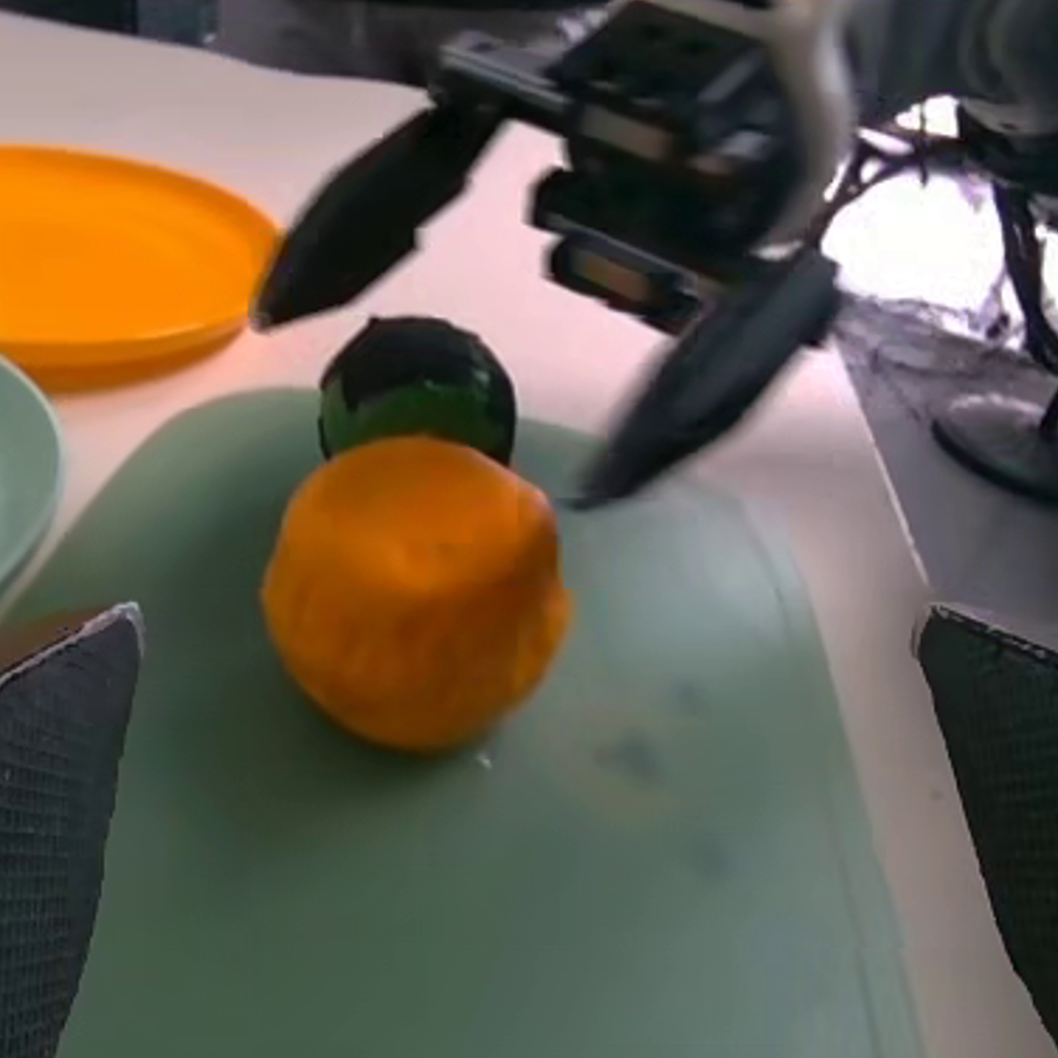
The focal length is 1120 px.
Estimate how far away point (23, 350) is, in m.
0.357
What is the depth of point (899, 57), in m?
0.272
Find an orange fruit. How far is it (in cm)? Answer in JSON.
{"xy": [415, 592], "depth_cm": 22.3}
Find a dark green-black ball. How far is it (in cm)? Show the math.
Position in the image: (415, 389)
Edges: (319, 387), (513, 390)
Size in the image = √((513 - 319)² + (390 - 387)²) = 194 px
Real size ≈ 5.4 cm
Distance from the camera = focal length · real size / size in the image = 1120 · 5.4 / 194 = 31.2 cm
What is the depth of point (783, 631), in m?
0.314
